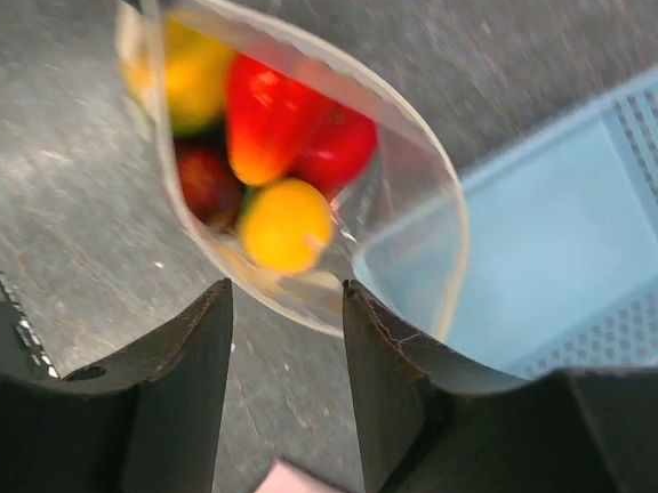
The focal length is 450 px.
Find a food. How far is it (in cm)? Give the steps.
Pixel: (286, 225)
Opposite edges: (260, 265), (314, 189)
Apparent size = √((314 − 260)² + (265 − 189)²) = 93 px
Real size ≈ 5.7 cm
Distance = focal length × real size ÷ apparent size = 450 × 5.7 ÷ 93 = 27.6 cm
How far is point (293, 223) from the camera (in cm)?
26.2
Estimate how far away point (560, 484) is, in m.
0.036
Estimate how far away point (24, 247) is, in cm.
38.0
